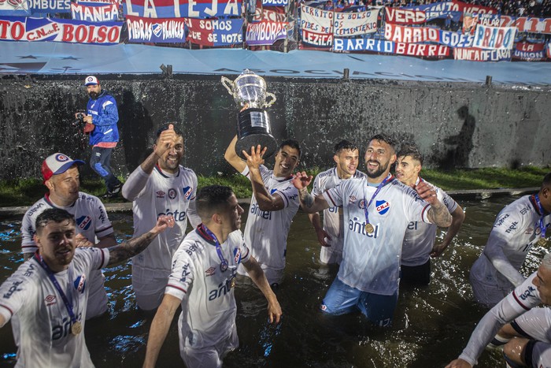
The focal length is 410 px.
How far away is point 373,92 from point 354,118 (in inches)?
37.7

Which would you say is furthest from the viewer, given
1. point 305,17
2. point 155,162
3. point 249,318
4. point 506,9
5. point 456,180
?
point 506,9

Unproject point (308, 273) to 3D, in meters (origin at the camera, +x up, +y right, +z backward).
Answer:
(-1.43, 0.52, -6.57)

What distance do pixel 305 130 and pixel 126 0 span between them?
6528 mm

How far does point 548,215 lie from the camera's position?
4832mm

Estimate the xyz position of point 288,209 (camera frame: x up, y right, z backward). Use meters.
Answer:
(-0.32, 0.17, -5.29)

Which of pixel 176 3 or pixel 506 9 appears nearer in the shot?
pixel 176 3

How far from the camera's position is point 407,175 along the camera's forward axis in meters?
5.68

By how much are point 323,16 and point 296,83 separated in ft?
15.5

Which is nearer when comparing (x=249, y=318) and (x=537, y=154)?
(x=249, y=318)

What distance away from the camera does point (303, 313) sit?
5.43 m

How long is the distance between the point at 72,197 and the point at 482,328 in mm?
3990

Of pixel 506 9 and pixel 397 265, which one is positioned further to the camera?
pixel 506 9

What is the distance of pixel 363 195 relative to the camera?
4645 millimetres

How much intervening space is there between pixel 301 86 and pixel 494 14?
11151mm

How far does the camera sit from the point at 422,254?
582 centimetres

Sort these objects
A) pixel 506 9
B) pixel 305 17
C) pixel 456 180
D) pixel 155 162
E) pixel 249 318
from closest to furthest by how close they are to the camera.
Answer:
pixel 155 162 → pixel 249 318 → pixel 456 180 → pixel 305 17 → pixel 506 9

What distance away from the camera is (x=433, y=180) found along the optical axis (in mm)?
11820

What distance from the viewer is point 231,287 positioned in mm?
3701

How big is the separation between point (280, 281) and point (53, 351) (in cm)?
315

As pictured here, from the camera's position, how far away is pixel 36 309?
289 centimetres

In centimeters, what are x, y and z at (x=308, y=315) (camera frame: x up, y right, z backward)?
(-172, 44, -539)

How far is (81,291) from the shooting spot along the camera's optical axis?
325cm
